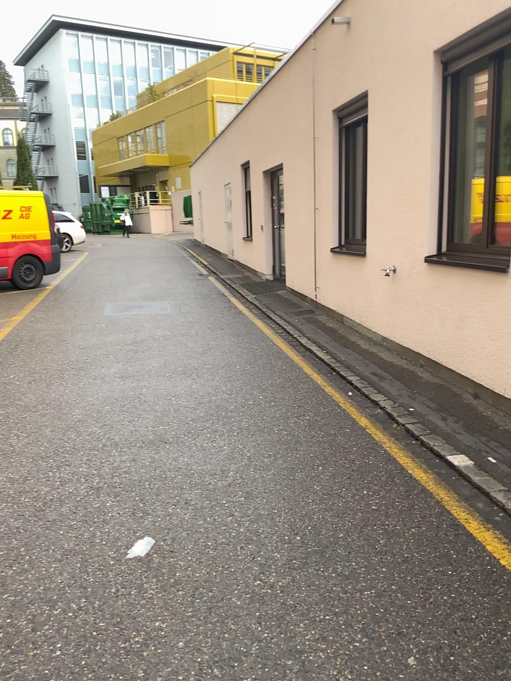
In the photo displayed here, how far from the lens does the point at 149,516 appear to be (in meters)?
2.90

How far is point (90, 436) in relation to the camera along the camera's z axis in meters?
3.86

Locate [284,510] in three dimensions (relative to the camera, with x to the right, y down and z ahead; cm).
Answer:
(16, 93, 295)

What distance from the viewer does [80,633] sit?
2113 mm

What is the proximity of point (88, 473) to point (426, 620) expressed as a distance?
2040mm

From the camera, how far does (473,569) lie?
8.14ft

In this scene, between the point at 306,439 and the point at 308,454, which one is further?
the point at 306,439

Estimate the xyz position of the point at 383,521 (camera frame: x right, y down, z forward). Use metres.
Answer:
(0.65, 0.95, 2.86)

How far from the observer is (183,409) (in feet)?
14.2

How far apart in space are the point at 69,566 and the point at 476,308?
3401 mm

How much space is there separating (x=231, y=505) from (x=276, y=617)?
857mm

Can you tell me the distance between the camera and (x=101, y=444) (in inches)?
147

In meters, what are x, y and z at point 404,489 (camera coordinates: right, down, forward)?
(0.84, 0.88, 3.18)

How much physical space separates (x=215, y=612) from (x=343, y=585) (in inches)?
21.7

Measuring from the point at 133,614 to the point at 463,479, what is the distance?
6.53ft

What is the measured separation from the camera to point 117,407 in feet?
14.3

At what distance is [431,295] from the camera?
4.88 m

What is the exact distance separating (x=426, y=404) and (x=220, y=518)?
2158 mm

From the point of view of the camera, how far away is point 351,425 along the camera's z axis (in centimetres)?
408
